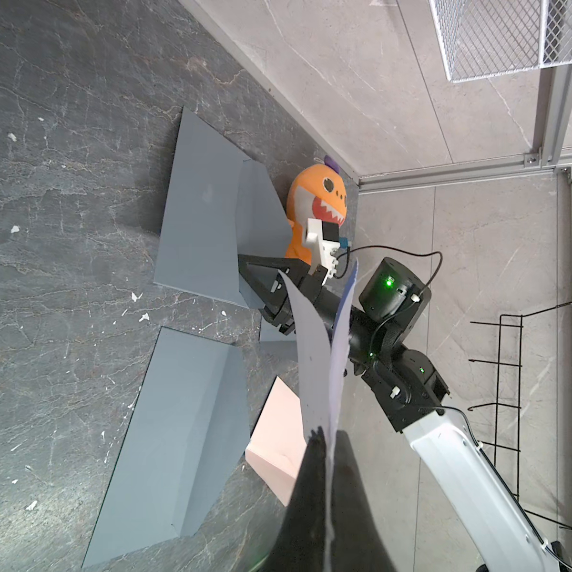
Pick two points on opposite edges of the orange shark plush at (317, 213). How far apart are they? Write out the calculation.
True size ~ 10.2 cm
Opposite edges: (286, 213), (346, 214)
Apparent size = sqrt((346 - 286)**2 + (214 - 213)**2) = 60 px
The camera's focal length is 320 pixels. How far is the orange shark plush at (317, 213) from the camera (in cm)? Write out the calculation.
Depth = focal length * true size / apparent size = 320 * 10.2 / 60 = 54.4 cm
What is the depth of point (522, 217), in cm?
70.6
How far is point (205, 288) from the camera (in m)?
0.380
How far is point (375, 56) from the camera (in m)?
0.479
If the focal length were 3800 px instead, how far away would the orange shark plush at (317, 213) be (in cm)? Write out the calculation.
Depth = focal length * true size / apparent size = 3800 * 10.2 / 60 = 646.0 cm
